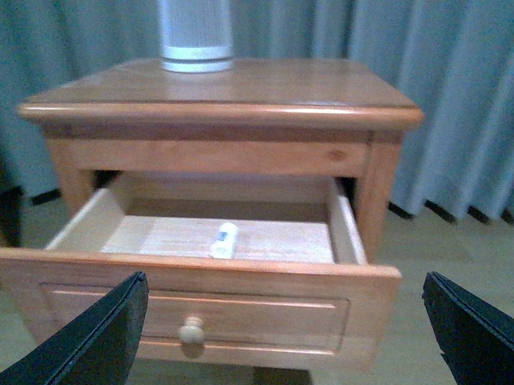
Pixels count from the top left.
Query: Toward which side of the photo does the open drawer near (x=239, y=298) have to be moved to sit in line with the gripper?
Result: Right.
Query: Tell me: right or left, which direction moves the gripper toward the bottle near (x=224, y=239)?
Result: Left.
Query: Does moving the bottle near (x=224, y=239) to where the open drawer near (x=239, y=298) is mean moving it farther from the camera or closer to the camera?
Result: Closer.
Query: Quick one: in the image, is the bottle near (x=224, y=239) down or up from the open drawer near (x=239, y=298)?
Result: Up.
